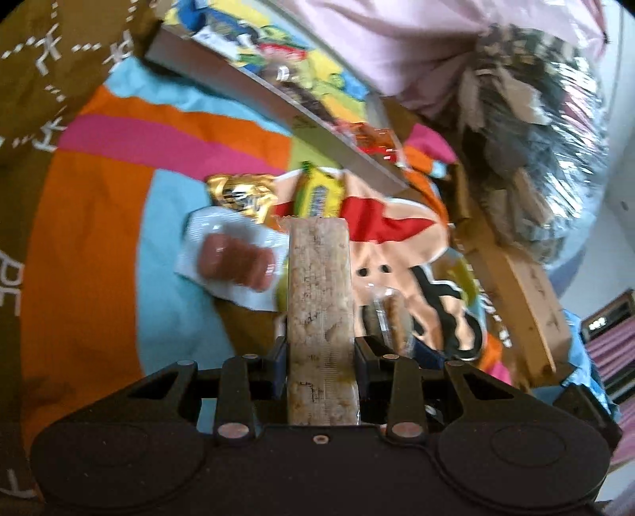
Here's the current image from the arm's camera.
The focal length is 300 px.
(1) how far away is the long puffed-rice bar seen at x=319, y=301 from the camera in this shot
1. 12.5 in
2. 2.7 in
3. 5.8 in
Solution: 3
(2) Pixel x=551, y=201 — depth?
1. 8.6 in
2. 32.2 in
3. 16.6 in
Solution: 3
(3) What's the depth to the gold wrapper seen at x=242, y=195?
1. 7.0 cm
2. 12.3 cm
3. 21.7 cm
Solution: 3
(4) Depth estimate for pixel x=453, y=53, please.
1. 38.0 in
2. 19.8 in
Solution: 2
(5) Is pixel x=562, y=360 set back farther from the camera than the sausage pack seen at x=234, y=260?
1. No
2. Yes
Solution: 2
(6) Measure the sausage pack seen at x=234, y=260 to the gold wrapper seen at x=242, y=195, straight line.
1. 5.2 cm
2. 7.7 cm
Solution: 1
